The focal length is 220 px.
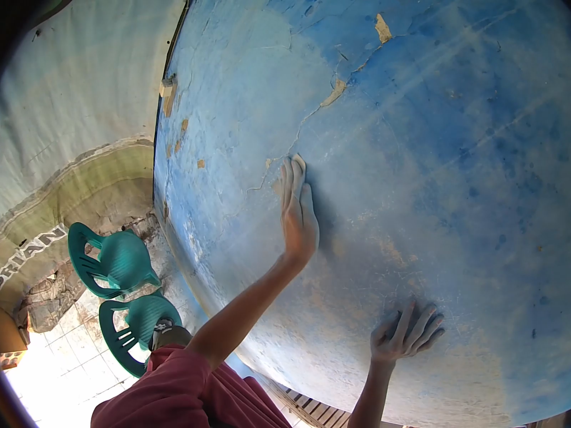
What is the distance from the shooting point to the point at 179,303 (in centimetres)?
172.6

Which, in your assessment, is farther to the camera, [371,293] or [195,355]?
[371,293]

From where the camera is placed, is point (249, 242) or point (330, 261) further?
point (249, 242)

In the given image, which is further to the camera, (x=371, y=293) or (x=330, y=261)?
(x=330, y=261)

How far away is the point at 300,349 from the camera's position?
66.9 centimetres

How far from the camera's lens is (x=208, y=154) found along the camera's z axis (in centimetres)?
62.7

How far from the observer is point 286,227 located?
372mm

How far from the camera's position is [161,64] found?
64.6cm

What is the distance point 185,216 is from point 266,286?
2.774 ft

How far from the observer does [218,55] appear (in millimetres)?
443

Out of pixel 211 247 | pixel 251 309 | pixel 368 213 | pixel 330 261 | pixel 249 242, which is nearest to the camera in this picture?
pixel 368 213

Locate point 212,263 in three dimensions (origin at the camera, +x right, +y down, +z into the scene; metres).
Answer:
(-0.339, 0.222, 0.951)

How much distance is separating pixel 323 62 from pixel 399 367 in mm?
601

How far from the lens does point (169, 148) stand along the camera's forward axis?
35.78 inches

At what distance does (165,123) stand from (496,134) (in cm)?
115.8

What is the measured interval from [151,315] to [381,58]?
1555 mm

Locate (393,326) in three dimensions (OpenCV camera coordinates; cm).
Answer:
(18.5, 19.9, 31.4)

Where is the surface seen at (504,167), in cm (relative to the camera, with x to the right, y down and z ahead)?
(23.9, -5.5, 14.6)

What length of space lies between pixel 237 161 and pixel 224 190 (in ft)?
0.416

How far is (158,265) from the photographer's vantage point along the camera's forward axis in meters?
1.792

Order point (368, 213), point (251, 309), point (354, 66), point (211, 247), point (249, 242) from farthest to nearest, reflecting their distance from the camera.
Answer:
point (211, 247) > point (249, 242) > point (251, 309) > point (368, 213) > point (354, 66)

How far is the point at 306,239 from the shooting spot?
1.166ft

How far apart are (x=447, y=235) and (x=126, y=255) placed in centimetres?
153.4
